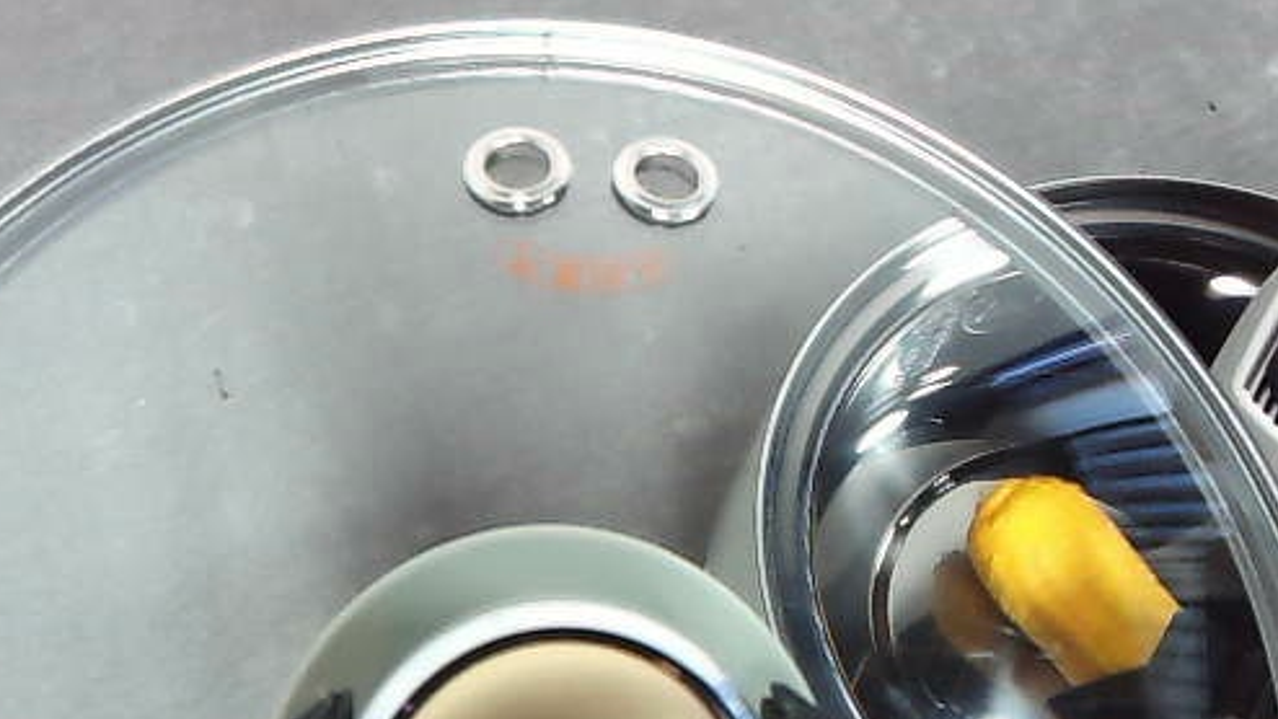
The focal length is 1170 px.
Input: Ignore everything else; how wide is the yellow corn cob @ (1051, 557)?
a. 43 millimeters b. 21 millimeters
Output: a
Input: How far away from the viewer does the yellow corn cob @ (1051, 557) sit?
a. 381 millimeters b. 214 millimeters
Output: a
